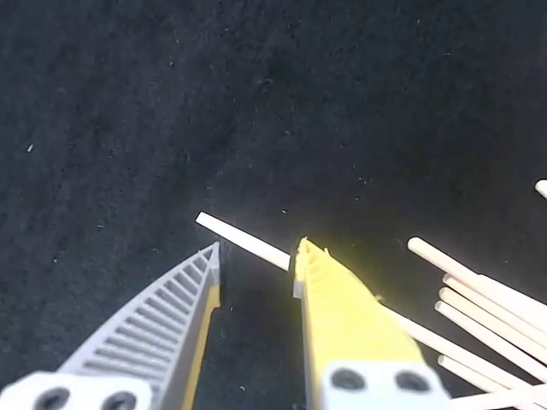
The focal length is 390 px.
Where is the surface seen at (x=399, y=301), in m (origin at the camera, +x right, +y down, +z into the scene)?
(0.054, 0.040, 0.156)

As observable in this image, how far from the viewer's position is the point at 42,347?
0.150 meters

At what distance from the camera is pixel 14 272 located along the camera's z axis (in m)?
0.151

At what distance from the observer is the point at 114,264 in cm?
15.1

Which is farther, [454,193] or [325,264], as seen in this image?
[454,193]

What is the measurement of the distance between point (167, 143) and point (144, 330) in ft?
0.271

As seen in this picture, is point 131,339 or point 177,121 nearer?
point 131,339

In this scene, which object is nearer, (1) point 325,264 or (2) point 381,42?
(1) point 325,264

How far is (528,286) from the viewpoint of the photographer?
6.20 inches

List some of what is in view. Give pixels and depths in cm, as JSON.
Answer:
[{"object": "single chopstick", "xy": [238, 237], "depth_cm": 15.2}]

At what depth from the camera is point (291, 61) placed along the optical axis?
15.5cm

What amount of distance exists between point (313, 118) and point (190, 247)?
0.231ft

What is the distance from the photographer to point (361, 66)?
156mm

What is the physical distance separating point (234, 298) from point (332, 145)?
0.236 ft

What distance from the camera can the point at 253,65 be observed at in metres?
0.154

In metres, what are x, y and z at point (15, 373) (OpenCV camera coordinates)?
(-0.096, 0.067, 0.150)

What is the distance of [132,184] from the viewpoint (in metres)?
0.152

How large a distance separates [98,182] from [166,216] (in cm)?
2.9
